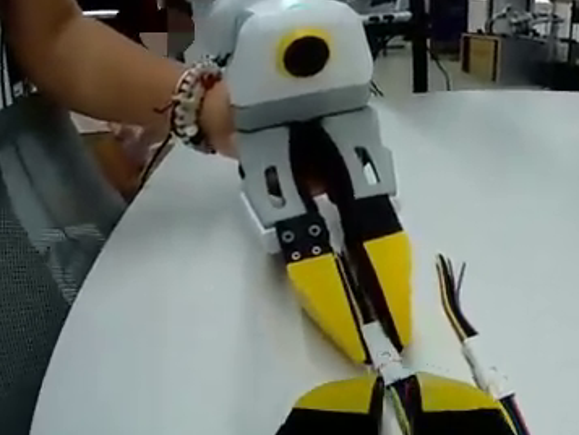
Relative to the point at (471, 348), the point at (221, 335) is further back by 5 cm.
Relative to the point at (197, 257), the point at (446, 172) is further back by 4 cm.
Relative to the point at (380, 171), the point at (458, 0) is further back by 462 cm.
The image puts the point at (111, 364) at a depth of 17 cm.
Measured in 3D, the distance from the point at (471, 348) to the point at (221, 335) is 13 cm.
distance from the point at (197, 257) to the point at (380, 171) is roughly 15 cm
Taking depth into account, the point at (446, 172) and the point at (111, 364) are 31 cm apart.
